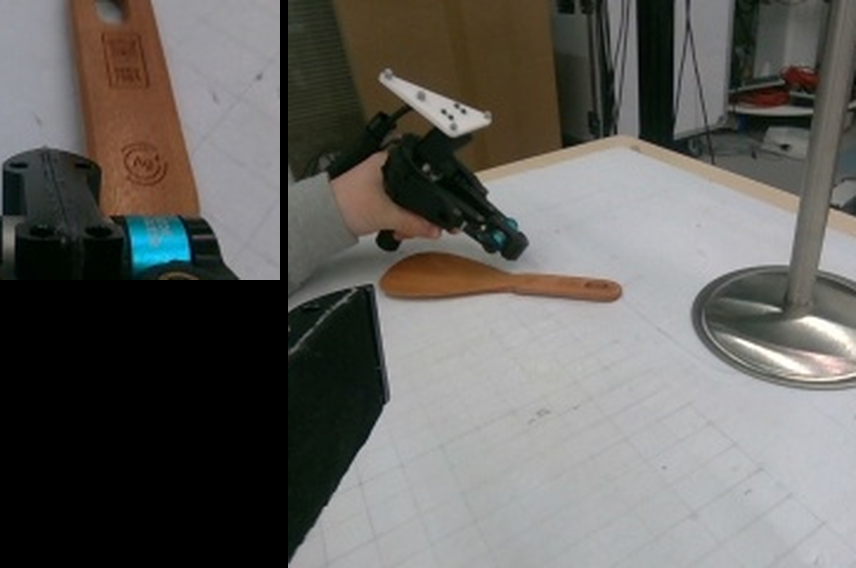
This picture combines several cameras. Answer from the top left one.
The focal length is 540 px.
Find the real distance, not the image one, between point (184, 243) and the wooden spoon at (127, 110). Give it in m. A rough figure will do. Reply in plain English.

The Euclidean distance from point (184, 243) to the wooden spoon at (127, 110) measures 0.07m.

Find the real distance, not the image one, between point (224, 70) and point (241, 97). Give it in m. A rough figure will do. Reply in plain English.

The Euclidean distance from point (224, 70) to point (241, 97) measures 0.01m.

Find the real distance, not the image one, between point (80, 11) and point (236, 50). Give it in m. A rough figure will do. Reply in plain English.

The Euclidean distance from point (80, 11) to point (236, 50) measures 0.05m.

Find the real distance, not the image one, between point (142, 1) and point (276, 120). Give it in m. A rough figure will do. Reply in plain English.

The Euclidean distance from point (142, 1) to point (276, 120) measures 0.05m.

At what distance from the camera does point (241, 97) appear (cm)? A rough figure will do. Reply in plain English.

The distance between the lens and point (241, 97) is 17cm.

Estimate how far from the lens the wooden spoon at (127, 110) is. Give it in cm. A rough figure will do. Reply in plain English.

The z-distance from the camera to the wooden spoon at (127, 110) is 14cm.

